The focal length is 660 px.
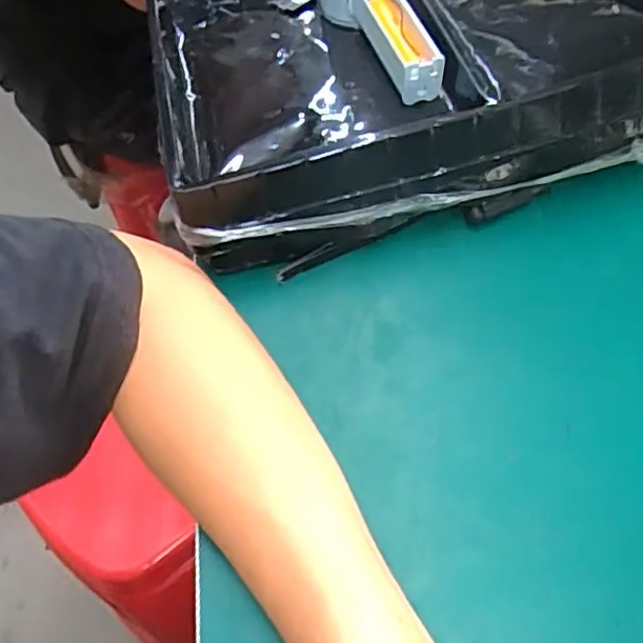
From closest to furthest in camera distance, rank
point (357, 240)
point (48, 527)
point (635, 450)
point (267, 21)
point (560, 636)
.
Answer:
point (560, 636) → point (635, 450) → point (357, 240) → point (267, 21) → point (48, 527)

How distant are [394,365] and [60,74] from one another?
0.634 meters

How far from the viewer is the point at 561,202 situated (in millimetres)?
398

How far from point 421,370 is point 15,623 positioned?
0.976 m

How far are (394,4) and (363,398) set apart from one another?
0.261 metres

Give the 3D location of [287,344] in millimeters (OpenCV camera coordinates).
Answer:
(-18, 13, 370)

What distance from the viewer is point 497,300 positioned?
1.229ft

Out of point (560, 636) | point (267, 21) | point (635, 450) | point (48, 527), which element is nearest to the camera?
point (560, 636)

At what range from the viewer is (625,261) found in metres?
0.373

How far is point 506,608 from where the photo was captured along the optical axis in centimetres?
29.0

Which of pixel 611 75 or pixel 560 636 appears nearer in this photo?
pixel 560 636

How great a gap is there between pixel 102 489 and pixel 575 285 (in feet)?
1.643

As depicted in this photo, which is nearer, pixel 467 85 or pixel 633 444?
pixel 633 444

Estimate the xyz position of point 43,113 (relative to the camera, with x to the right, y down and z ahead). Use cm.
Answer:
(-36.1, -27.3, 87.2)

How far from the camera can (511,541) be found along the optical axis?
1.016ft

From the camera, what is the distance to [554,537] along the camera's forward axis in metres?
0.310

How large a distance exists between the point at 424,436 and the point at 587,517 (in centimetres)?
8.7

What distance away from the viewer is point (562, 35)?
1.409 feet

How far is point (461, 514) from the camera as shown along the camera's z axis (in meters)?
0.318

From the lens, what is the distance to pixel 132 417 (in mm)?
304

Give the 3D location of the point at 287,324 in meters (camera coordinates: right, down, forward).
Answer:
(-0.019, 0.001, 0.379)

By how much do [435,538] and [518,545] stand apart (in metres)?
0.039

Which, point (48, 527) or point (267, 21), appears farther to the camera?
point (48, 527)
